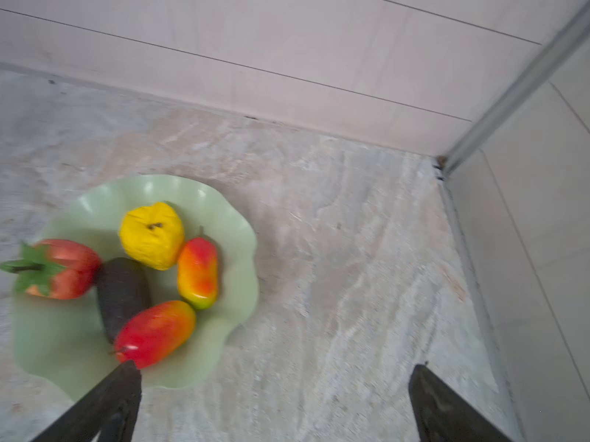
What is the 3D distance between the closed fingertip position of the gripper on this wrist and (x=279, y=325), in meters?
0.213

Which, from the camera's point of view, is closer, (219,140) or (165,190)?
(165,190)

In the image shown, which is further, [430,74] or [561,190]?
[430,74]

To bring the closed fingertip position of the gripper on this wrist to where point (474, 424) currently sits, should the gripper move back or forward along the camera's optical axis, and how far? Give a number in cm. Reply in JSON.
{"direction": "back", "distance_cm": 2.8}

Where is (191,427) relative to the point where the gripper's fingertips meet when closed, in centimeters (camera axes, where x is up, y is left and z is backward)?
(-13.3, 9.6, -13.7)

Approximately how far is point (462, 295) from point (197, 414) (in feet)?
1.225

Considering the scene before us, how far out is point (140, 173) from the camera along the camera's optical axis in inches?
14.29

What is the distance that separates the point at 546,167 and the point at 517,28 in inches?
7.49

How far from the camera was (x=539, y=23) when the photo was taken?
374mm

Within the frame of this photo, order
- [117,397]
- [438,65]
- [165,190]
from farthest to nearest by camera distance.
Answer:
1. [438,65]
2. [165,190]
3. [117,397]

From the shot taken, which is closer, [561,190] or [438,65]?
[561,190]

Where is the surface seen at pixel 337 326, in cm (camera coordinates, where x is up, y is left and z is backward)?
(-12.4, -5.2, -30.8)

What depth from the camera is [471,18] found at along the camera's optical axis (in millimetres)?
372

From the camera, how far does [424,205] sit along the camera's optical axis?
1.468 ft

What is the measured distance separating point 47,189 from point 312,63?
0.426m

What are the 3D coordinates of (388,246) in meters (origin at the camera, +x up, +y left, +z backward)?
(-0.038, -0.142, -0.386)

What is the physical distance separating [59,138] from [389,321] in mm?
538

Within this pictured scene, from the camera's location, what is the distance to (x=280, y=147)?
44.8cm

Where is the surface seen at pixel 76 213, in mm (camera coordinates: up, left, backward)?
(7, 237, -261)

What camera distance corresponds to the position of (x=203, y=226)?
313mm

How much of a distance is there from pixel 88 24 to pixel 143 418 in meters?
0.528

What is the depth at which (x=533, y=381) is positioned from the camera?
0.334 m

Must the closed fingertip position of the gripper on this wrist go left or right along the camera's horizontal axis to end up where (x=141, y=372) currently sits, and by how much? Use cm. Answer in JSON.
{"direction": "left", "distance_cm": 13.5}

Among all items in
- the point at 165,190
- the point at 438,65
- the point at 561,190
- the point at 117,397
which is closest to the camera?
the point at 117,397

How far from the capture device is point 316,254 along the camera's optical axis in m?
0.353

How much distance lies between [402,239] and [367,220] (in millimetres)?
61

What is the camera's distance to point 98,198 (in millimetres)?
273
